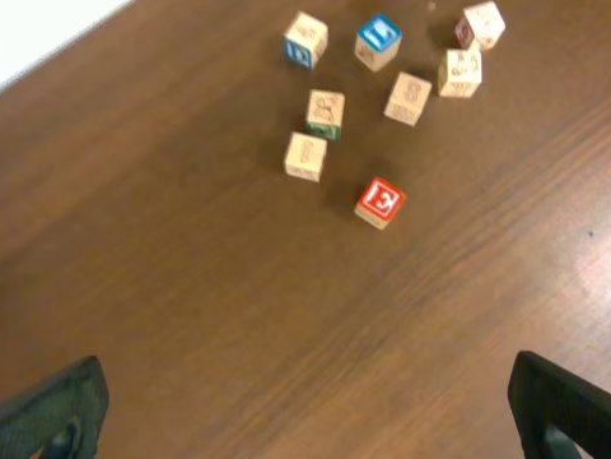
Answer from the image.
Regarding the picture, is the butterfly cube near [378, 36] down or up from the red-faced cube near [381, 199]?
up
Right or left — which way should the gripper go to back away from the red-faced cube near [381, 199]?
left
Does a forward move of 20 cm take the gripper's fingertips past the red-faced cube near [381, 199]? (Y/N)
N
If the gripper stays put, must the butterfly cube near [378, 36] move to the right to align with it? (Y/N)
N
